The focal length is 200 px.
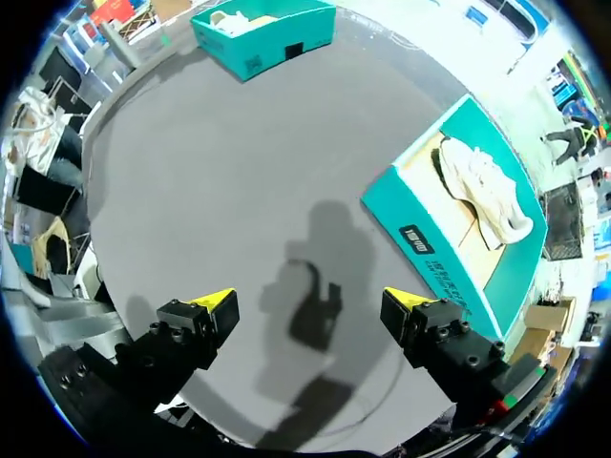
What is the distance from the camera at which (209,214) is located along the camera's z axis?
34.3 centimetres

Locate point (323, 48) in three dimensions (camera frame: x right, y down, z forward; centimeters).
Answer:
(3.8, -49.2, 42.6)

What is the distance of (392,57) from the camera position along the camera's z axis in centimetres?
42.9

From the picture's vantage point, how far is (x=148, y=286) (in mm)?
314

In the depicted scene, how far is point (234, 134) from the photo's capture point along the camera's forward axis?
372 mm

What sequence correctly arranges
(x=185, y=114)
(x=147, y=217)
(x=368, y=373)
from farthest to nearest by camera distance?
(x=185, y=114) > (x=147, y=217) > (x=368, y=373)

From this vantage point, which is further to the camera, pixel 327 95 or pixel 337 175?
pixel 327 95

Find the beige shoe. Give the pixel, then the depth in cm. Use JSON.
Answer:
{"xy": [482, 186], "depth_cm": 27.1}

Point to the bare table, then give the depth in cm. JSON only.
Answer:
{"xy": [221, 172], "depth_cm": 35.7}

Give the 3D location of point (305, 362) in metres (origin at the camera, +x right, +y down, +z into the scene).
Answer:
(-0.009, 0.258, 0.301)

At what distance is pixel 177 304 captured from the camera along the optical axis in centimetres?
7.1

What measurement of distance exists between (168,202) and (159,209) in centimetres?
2.7

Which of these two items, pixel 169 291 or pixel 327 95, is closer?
pixel 169 291

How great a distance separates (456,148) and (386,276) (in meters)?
0.28

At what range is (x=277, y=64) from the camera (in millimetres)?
407

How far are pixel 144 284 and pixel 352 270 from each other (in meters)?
0.43

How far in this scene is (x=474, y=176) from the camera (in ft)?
0.92

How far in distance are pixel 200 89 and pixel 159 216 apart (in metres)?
0.34

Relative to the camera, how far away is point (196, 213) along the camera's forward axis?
343 millimetres
